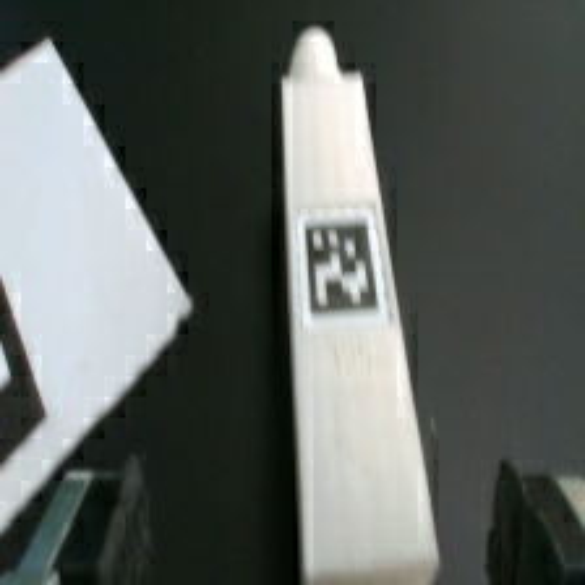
Tell me the distance from the viewpoint to the spot at (x=134, y=327). roughly 15.1 cm
In terms of distance to the camera, which is greater: the spot at (x=205, y=390) or the spot at (x=116, y=205)? the spot at (x=116, y=205)
how far is the spot at (x=116, y=205) from the spot at (x=197, y=453) in real life roughly 7.7 cm
What's the depth to the spot at (x=134, y=160)? roughly 18.3 cm
Need the farther of the spot at (x=197, y=453) and the spot at (x=437, y=181) from the camera. the spot at (x=437, y=181)
